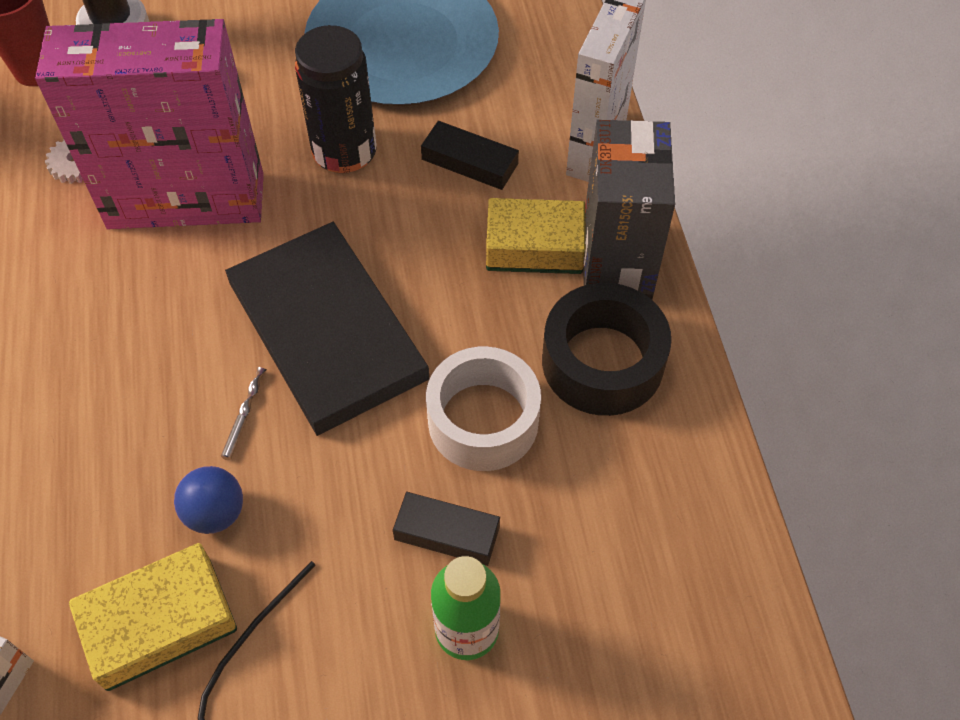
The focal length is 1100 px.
Operator: Camera-wise, the plate at (416, 43) or the box at (629, 203), which is closer? Reply in plain English.
Robot: Comparing how far the plate at (416, 43) and the box at (629, 203) are from the camera, the nearer is the box.
Operator: Camera-wise, point (342, 146) or point (155, 703), which is closer? Reply in plain English.
Robot: Comparing how far point (342, 146) and point (155, 703) are from the camera, the nearer is point (155, 703).
Operator: Camera-wise, the sponge at (536, 236) or point (114, 597), which is closer? Reply in plain English.
Robot: Comparing how far the sponge at (536, 236) and point (114, 597) are from the camera, the nearer is point (114, 597).
Operator: Camera-wise, point (254, 122) or point (777, 563), which is closer? Reply in plain English.
Robot: Comparing how far point (254, 122) and point (777, 563) are from the camera, the nearer is point (777, 563).
